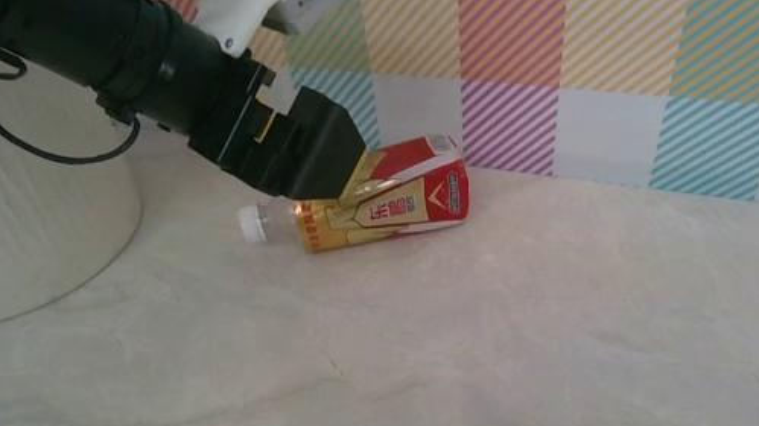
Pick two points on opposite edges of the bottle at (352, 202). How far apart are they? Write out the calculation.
Physical size ≈ 18.1 cm
Endpoints: (241, 230), (466, 174)
Size in pixels = √((466 − 241)² + (230 − 174)²) = 232 px
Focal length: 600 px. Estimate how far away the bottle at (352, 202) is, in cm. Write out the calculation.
Distance from the camera = focal length × physical size / size in pixels = 600 × 18.1 / 232 = 46.8 cm
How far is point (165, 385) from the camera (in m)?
0.412
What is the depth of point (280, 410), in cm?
39.0
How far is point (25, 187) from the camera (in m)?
0.422
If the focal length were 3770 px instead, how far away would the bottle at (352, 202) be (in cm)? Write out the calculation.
Distance from the camera = focal length × physical size / size in pixels = 3770 × 18.1 / 232 = 294.1 cm
